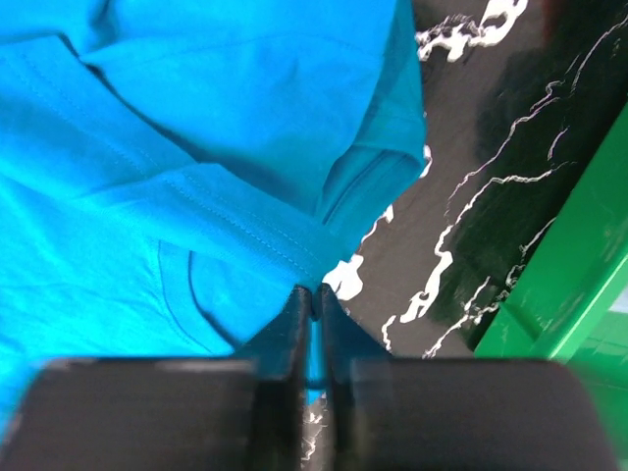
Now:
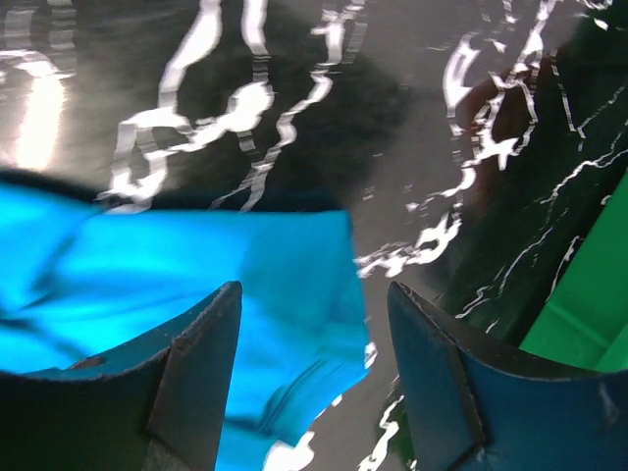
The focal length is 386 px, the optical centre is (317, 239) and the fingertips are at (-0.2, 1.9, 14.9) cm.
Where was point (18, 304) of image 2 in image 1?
[83, 45]
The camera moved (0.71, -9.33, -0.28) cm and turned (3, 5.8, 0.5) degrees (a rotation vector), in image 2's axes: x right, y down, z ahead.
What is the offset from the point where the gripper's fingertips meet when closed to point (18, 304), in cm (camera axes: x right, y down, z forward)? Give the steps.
Same point in image 1: (83, 45)
Lens distortion: small
Corrected for the turn = (83, 45) rotated by (-3, -5.8, -0.5) degrees = (31, 60)
Parallax in y = 60 - 304 = -244 px
Pixels from centre = 60 - 239 = -179 px
Depth = (focal length * move down - pixels from centre * move ahead) / parallax = (386 * (-9.33) - (-179) * (-0.28)) / (-244) = (-3601.38 - 50.12) / (-244) = -3651.5 / (-244) = 15.0 cm
Right of the camera: about -11.8 cm
Down from the camera: about 2.6 cm
From the fingertips = (right, down, depth) - fingertips = (-11.8, 2.6, 15.0) - (-0.2, 1.9, 14.9) = (-11.6, 0.7, 0.1) cm
Between the fingers? no
